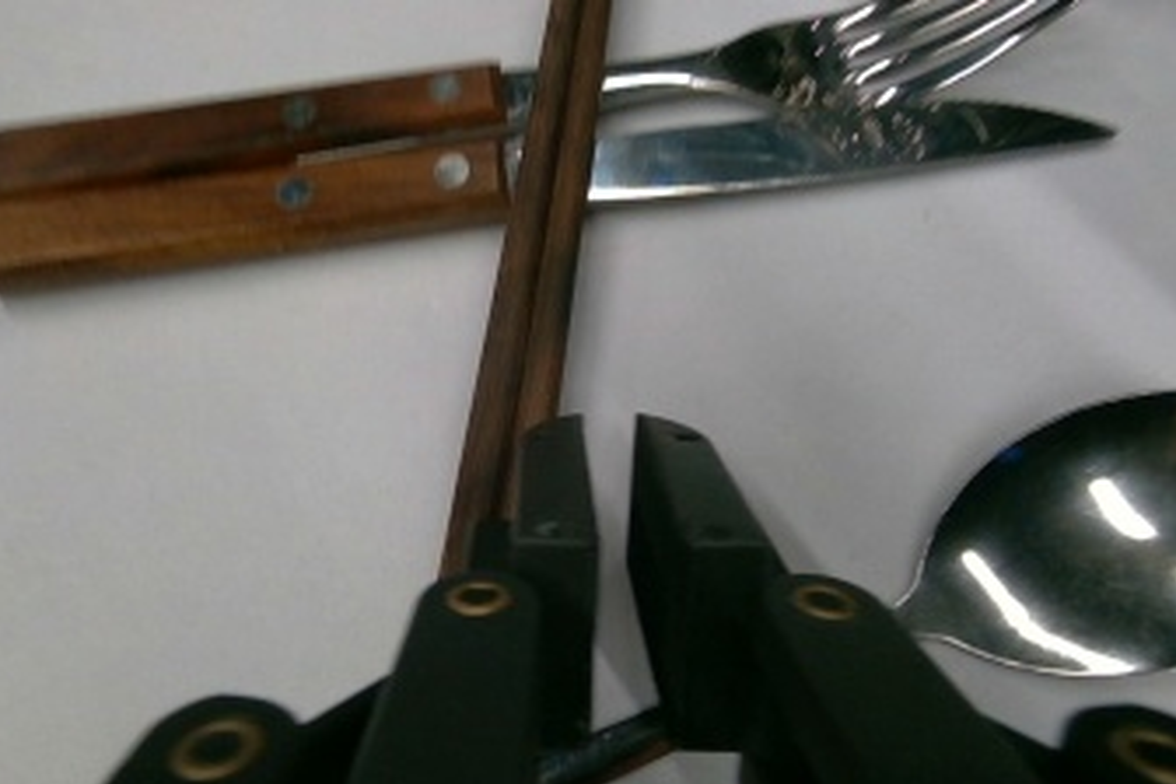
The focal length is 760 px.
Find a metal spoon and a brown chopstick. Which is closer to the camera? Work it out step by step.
Metal spoon: pixel (1097, 572), depth: about 10.2 cm
Brown chopstick: pixel (572, 40), depth: about 14.0 cm
Compare the depths: 10.2 < 14.0
Closer: metal spoon
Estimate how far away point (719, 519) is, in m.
0.075
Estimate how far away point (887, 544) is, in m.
0.115
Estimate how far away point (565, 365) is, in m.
0.127
